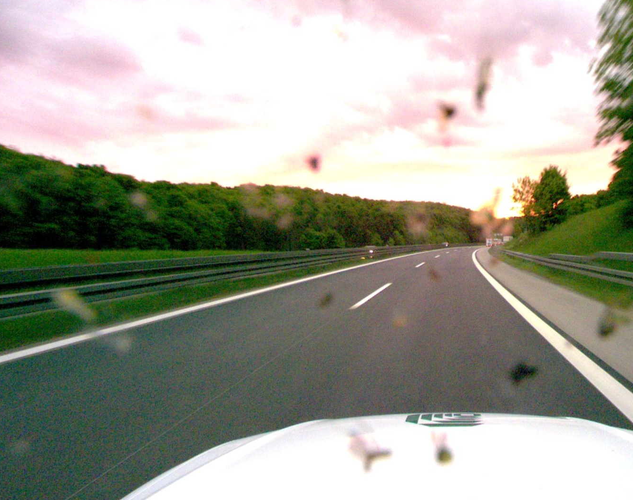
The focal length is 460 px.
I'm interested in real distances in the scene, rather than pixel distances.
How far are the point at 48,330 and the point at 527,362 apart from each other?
836cm

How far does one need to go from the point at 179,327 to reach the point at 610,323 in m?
8.01

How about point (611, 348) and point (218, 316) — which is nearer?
point (611, 348)

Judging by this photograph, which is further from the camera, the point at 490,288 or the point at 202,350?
the point at 490,288

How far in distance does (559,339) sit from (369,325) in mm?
3465

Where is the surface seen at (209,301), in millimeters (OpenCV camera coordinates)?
(-2589, 1339, 13470)

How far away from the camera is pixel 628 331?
6571mm

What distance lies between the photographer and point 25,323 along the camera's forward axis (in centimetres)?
964

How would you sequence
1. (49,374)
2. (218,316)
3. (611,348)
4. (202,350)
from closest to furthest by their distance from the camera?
1. (611,348)
2. (49,374)
3. (202,350)
4. (218,316)

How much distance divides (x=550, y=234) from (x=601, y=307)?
144 feet

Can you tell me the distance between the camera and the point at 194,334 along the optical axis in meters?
8.69

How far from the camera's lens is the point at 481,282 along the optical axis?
16.9 meters

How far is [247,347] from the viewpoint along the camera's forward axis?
737 centimetres

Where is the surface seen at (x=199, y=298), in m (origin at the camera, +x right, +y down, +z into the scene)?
(-2.97, 1.30, 14.11)

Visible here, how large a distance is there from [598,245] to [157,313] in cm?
2142

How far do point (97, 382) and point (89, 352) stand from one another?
190 cm

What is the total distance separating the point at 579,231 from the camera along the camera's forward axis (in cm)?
3382

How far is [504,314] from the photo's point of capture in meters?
9.13

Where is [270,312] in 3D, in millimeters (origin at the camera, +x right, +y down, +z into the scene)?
(-869, 1366, 11013)

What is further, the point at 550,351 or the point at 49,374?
the point at 49,374

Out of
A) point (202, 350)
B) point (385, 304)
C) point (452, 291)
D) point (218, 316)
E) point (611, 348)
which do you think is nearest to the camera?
point (611, 348)

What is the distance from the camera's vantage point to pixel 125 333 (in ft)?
30.3

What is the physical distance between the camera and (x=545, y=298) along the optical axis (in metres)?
11.3
